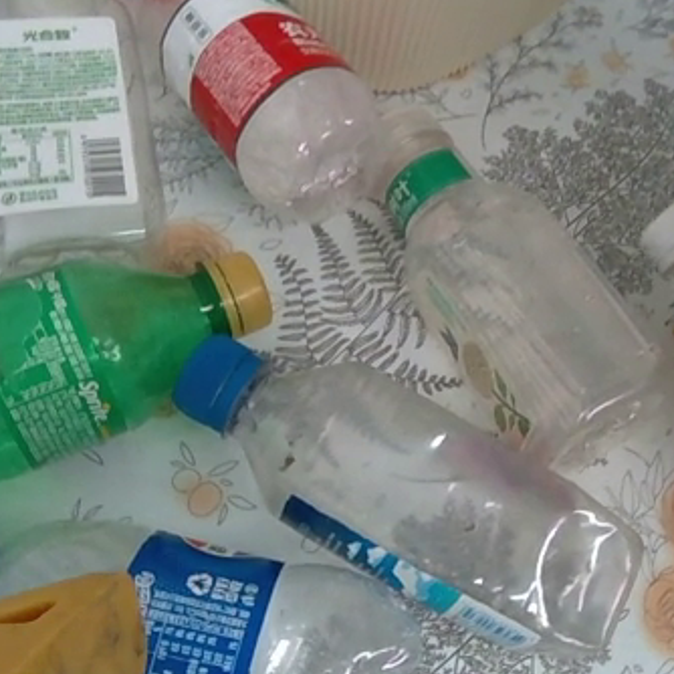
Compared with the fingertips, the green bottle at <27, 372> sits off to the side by 125 mm to the left.
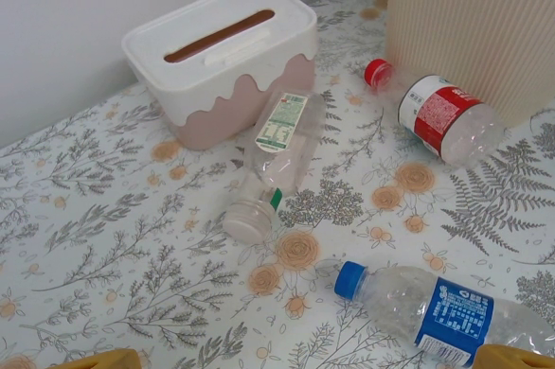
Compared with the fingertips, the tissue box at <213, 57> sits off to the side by 90 mm to the left.
